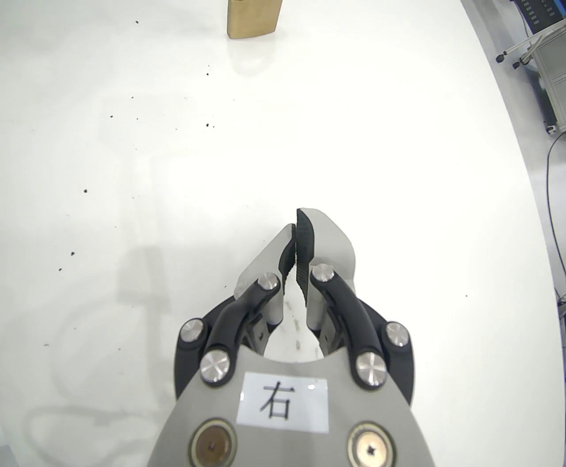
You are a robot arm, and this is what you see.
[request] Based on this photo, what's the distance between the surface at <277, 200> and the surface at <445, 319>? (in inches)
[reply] 8 inches
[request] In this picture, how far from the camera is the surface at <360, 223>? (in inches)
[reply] 7 inches
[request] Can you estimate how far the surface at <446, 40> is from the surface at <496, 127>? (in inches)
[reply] 5 inches
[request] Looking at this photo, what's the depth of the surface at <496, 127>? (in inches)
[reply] 10 inches
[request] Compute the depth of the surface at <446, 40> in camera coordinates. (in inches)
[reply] 10 inches
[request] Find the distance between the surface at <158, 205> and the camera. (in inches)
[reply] 5 inches
